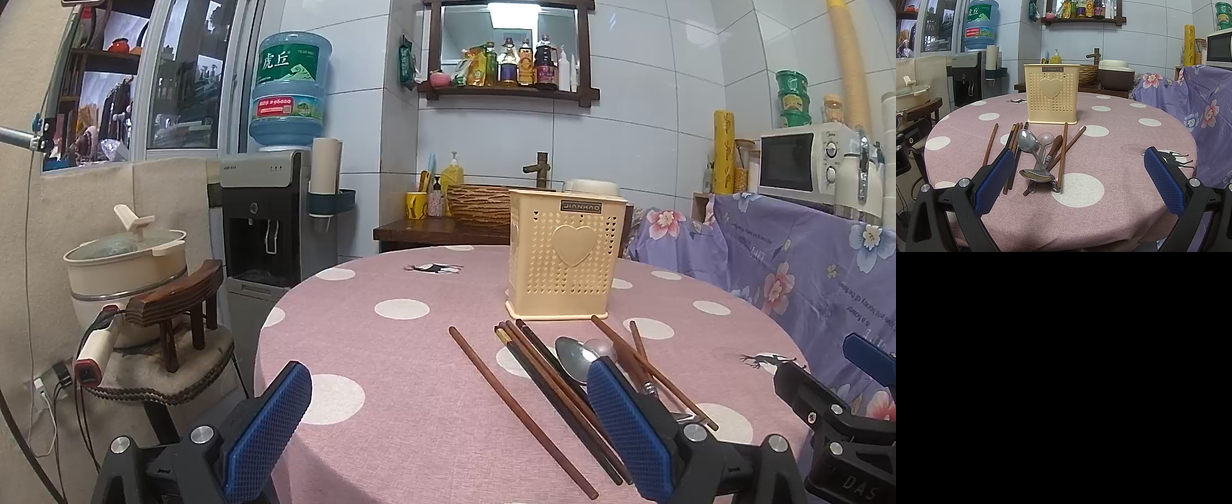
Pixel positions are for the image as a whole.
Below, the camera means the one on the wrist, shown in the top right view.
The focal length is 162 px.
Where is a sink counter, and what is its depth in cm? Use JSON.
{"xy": [1097, 86], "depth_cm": 108.6}
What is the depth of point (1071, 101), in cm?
40.8
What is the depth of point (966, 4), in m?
0.94
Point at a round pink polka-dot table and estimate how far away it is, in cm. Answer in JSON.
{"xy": [1130, 143], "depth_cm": 32.4}
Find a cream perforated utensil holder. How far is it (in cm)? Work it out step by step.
Pixel: (1052, 97)
Edge pixels: (1050, 123), (1052, 63)
Span in pixels = sqrt((1052 - 1050)^2 + (123 - 63)^2) = 60 px
Actual span ≈ 15.5 cm
Depth = focal length * actual span / span in pixels = 162 * 15.5 / 60 = 41.9 cm
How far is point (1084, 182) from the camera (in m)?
0.21
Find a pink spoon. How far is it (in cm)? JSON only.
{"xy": [1045, 138], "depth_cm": 31.2}
